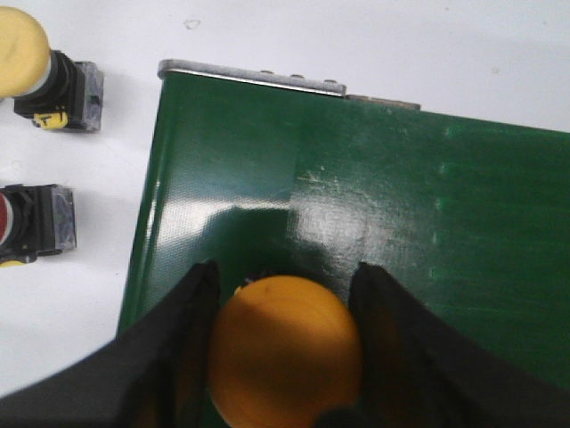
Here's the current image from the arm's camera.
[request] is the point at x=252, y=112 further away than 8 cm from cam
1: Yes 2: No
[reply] 1: Yes
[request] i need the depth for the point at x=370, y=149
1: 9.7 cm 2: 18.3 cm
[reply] 2: 18.3 cm
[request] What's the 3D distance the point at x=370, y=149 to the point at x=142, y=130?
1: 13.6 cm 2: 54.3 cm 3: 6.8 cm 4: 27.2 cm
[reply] 1: 13.6 cm
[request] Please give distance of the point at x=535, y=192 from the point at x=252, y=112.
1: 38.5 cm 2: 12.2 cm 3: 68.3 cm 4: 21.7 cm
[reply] 2: 12.2 cm
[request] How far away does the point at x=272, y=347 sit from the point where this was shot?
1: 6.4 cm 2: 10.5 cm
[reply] 2: 10.5 cm
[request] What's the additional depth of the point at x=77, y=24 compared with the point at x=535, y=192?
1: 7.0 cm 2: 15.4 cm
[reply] 1: 7.0 cm
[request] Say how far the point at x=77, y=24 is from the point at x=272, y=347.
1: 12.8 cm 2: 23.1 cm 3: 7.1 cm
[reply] 2: 23.1 cm
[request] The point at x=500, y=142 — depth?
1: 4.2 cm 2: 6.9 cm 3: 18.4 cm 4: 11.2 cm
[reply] 3: 18.4 cm
